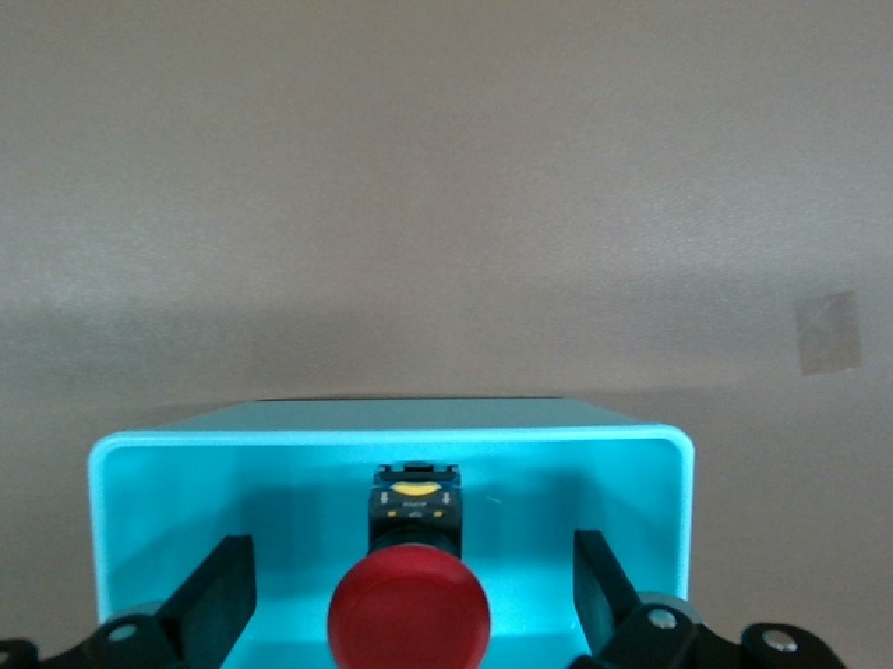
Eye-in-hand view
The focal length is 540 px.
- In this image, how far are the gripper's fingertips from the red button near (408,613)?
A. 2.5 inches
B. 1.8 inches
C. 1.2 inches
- C
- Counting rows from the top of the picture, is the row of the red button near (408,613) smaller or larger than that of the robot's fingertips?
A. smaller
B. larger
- B
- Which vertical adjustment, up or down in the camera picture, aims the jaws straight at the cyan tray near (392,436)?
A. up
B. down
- A
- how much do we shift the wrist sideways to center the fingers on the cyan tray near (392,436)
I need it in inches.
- left: 0.2 inches
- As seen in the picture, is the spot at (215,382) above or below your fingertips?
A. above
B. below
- A
